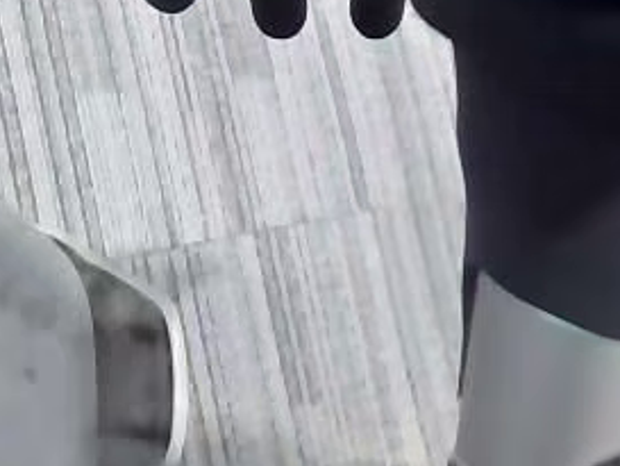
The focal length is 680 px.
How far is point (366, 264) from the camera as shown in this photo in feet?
1.764

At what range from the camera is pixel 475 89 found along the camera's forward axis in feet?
0.214

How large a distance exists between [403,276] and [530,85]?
493 millimetres

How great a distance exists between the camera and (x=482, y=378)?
0.089 meters

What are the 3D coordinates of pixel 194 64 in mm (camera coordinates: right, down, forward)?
(-85, -124, 509)

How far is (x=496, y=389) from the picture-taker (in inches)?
3.42

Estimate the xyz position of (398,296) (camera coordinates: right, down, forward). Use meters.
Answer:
(0.069, 0.048, 0.543)

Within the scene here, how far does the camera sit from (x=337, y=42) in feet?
1.790

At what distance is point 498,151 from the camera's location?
6.7cm

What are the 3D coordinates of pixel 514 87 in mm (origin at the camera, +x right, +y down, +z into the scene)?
(19, -13, 61)

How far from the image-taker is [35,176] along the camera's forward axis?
47.2 centimetres

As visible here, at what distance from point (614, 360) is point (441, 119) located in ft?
1.694

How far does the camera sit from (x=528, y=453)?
0.290 feet

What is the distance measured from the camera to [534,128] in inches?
2.43
